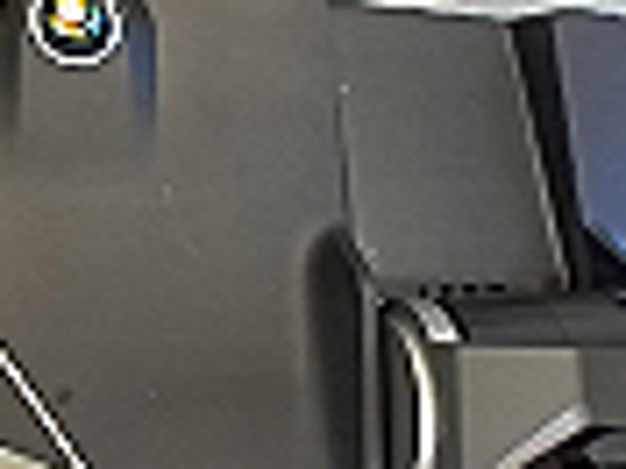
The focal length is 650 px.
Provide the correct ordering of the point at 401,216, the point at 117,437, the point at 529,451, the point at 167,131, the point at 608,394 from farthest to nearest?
the point at 401,216
the point at 167,131
the point at 117,437
the point at 529,451
the point at 608,394

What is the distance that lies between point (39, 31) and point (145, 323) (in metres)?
0.192

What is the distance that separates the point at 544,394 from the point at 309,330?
0.164 m

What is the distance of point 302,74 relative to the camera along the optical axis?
0.458 metres

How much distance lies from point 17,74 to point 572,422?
14.50 inches

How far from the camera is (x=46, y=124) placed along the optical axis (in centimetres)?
40.6

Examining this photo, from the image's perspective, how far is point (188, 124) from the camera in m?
0.430

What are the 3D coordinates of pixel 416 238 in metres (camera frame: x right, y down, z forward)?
(0.078, 0.003, 0.483)

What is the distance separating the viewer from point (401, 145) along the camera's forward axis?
50.6 centimetres

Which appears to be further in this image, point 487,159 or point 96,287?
point 487,159

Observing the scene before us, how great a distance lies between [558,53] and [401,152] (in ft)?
0.516

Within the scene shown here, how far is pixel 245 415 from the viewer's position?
0.391m

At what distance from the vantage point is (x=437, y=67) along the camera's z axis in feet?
1.779

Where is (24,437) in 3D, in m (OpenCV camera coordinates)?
(-0.182, 0.129, 0.409)

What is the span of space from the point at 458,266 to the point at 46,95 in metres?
0.306

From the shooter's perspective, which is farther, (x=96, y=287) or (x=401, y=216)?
(x=401, y=216)

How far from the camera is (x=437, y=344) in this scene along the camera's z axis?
0.346m

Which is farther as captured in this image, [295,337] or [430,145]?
[430,145]

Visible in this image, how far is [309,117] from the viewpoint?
1.480 feet

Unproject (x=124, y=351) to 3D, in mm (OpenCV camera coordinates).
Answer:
(-113, 71, 389)

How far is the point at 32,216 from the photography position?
39.5cm

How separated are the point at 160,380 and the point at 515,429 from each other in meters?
0.208

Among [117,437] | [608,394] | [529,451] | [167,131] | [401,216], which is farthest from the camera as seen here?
[401,216]
